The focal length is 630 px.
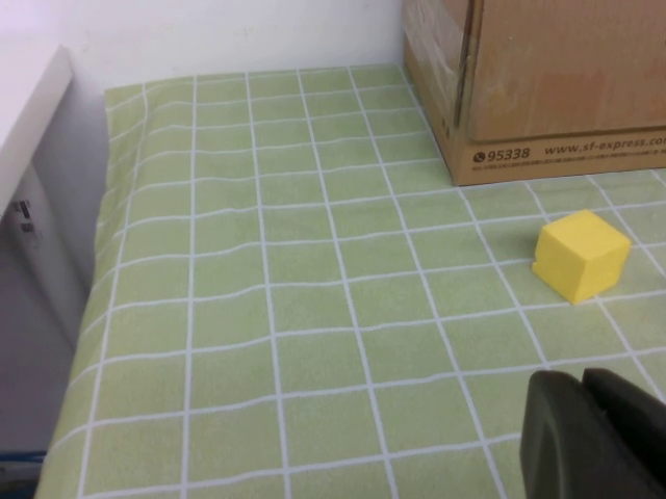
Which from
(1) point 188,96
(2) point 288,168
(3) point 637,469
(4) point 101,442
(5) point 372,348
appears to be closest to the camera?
(3) point 637,469

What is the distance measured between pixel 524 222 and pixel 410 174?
9.6 cm

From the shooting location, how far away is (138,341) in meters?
0.366

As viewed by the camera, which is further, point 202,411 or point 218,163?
point 218,163

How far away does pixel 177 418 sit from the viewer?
327 millimetres

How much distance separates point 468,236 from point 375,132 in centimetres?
14.8

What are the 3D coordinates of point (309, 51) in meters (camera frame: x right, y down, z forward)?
(-0.019, -0.202, 0.617)

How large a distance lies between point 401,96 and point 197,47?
0.202 metres

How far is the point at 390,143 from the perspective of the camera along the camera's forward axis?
1.697ft

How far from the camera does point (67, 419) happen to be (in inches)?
13.16

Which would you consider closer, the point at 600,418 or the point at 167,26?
the point at 600,418

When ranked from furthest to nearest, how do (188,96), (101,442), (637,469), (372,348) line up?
1. (188,96)
2. (372,348)
3. (101,442)
4. (637,469)

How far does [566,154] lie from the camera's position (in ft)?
1.497

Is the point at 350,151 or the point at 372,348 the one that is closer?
the point at 372,348

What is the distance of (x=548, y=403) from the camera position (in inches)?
3.84

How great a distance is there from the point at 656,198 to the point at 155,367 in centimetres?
36.2

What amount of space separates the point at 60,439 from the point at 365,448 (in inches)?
6.16

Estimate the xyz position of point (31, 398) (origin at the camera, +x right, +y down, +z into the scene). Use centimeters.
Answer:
(-39.4, 18.7, 84.0)

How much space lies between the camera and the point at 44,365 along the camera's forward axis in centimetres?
80.1

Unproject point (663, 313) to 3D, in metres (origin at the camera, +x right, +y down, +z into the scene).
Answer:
(0.197, 0.033, 0.374)

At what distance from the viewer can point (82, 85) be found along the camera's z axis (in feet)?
2.047

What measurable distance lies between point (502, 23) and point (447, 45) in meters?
0.061

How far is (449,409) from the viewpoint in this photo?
1.076 ft
